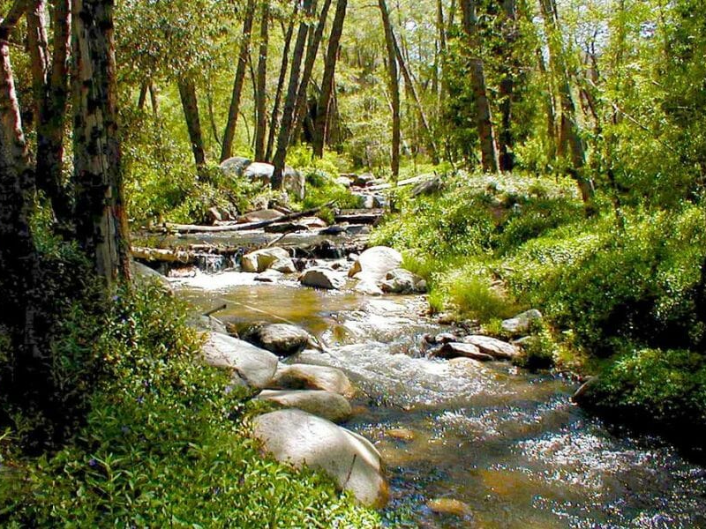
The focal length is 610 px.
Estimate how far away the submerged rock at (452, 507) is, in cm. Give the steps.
Endpoints: (426, 503), (471, 510)
Real size ≈ 32.9 cm
Size in the image = √((471 - 426)² + (510 - 503)²) = 46 px
Depth = focal length × real size / size in the image = 610 × 32.9 / 46 = 436.3 cm
